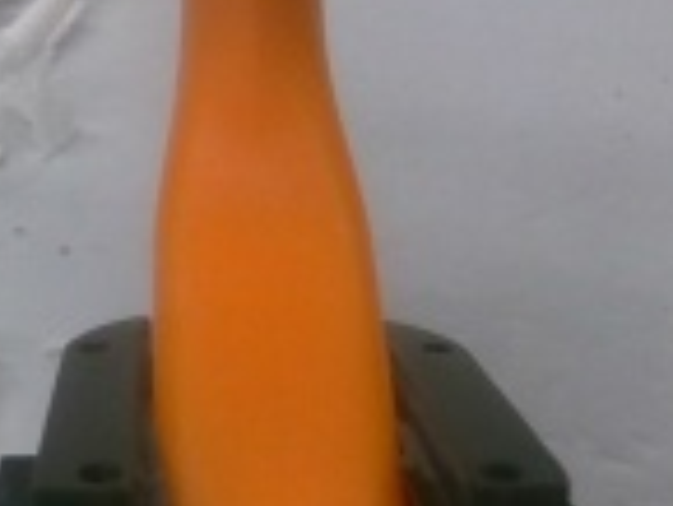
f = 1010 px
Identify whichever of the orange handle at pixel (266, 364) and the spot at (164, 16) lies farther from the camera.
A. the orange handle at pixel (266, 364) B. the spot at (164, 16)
B.

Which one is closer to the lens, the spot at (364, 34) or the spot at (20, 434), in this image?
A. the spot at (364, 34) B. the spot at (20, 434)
B.

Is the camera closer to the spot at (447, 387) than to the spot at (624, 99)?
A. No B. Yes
B.

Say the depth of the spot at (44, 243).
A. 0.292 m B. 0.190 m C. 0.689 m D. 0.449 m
B.

